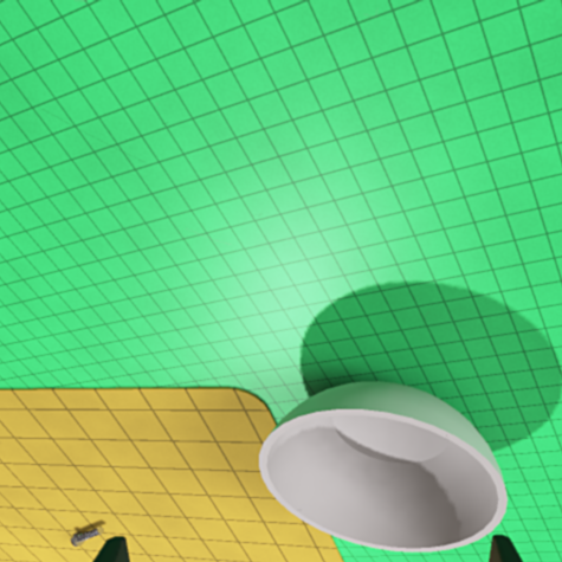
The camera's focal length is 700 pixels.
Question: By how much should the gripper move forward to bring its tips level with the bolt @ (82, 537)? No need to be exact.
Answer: Roughly 20 centimeters.

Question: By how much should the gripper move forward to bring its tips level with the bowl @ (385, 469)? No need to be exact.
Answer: Roughly 14 centimeters.

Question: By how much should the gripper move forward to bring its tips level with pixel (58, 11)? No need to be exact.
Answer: Roughly 11 centimeters.

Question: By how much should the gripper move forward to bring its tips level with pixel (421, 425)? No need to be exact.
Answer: Roughly 9 centimeters.

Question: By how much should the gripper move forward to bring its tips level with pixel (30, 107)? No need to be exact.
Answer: Roughly 12 centimeters.

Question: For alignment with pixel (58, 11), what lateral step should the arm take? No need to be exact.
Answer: Left: 7 centimeters.

